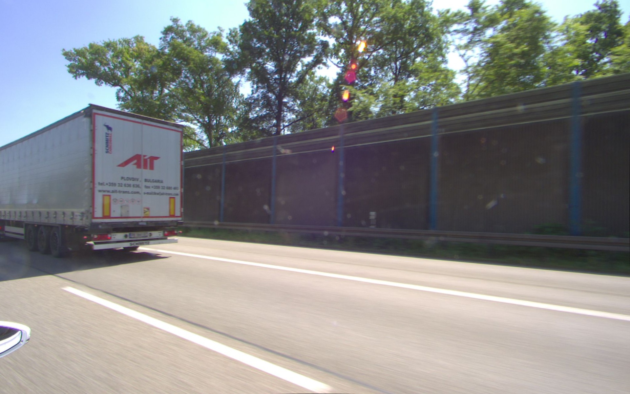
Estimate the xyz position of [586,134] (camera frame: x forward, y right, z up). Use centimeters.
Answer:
(921, 775, 187)

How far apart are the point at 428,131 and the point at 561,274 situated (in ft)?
20.8

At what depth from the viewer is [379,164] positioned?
13.0m

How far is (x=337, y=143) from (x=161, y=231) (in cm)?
802

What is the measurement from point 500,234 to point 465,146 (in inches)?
120

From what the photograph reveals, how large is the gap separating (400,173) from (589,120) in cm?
571

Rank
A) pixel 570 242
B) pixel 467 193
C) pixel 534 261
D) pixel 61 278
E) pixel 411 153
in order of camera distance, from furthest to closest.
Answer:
pixel 411 153 > pixel 467 193 > pixel 534 261 > pixel 570 242 > pixel 61 278

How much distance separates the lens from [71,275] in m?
7.22

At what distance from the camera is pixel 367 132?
13474mm

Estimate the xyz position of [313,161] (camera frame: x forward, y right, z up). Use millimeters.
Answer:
(14967, -95, 1846)

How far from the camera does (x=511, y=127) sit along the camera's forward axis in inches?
408

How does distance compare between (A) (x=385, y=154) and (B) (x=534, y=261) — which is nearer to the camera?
(B) (x=534, y=261)

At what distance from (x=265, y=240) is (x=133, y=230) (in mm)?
5130

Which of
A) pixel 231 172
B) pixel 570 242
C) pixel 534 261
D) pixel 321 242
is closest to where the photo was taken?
pixel 570 242

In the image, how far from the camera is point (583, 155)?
30.6 ft

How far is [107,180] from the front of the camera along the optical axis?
816 cm

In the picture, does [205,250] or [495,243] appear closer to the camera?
[495,243]

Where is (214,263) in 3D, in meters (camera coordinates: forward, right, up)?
(8.76, -2.74, -1.58)

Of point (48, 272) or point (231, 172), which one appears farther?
point (231, 172)

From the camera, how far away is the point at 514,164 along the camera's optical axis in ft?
33.7

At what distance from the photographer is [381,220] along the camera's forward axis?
12.8 metres

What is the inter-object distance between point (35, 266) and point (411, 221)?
11.6 metres

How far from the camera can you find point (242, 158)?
59.1 ft
